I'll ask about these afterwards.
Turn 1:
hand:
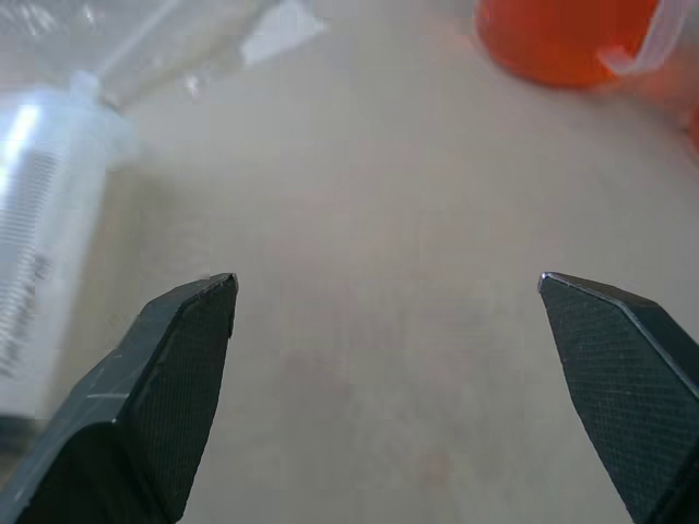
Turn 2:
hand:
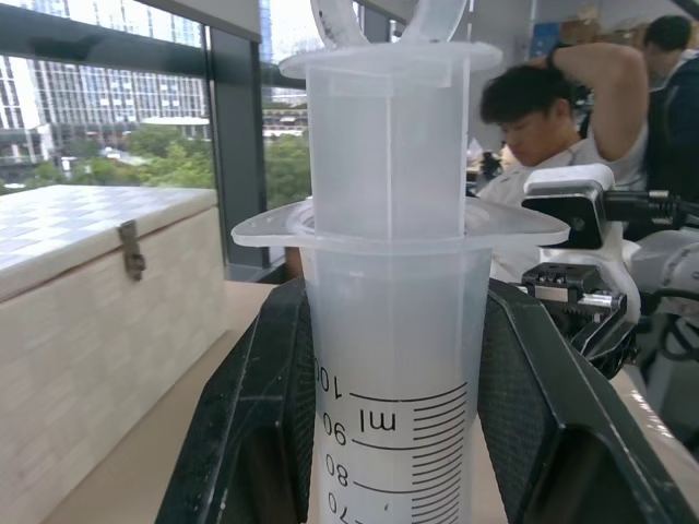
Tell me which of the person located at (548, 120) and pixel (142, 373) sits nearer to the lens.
Pixel (142, 373).
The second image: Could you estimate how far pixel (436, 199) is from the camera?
Roughly 72 millimeters.
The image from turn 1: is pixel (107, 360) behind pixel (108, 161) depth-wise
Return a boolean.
False
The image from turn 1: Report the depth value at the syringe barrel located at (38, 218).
Roughly 141 millimeters.
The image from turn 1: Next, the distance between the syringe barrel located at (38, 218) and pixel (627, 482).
Roughly 172 millimeters.
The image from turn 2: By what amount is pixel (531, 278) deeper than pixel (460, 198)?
Roughly 165 millimeters.
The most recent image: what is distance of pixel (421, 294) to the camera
Roughly 72 millimeters.
